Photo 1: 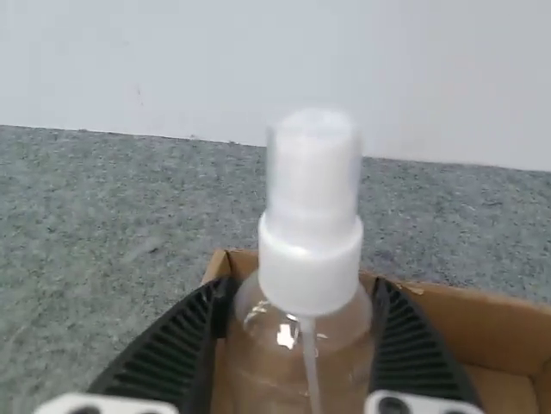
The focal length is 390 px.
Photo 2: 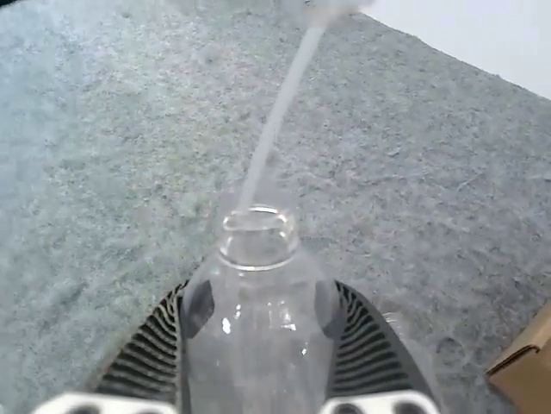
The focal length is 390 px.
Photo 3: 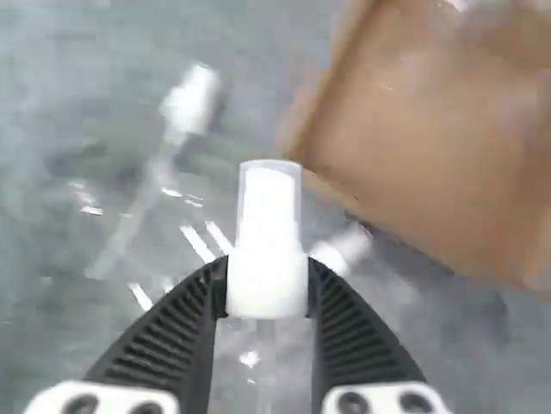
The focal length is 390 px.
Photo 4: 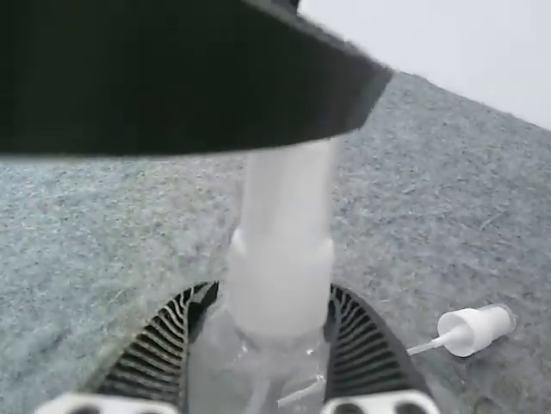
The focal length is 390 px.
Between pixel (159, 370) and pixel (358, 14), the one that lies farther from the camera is pixel (358, 14).
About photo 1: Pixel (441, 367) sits nine centimetres from the camera.
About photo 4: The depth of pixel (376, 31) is forty-five centimetres.
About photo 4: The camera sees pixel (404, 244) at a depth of twenty-seven centimetres.
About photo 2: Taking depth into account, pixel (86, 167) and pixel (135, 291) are eleven centimetres apart.
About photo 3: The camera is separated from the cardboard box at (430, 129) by twenty-nine centimetres.
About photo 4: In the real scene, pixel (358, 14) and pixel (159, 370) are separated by forty-six centimetres, point to point.
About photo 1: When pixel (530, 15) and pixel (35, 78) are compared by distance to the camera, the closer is pixel (530, 15).
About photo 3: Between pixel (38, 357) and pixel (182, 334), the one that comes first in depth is pixel (182, 334).
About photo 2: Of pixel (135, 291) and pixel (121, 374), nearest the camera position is pixel (121, 374).
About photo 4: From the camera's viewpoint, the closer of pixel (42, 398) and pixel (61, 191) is pixel (42, 398).
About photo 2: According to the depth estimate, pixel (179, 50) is thirty-five centimetres from the camera.
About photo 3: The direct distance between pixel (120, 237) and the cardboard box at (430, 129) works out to twenty-three centimetres.
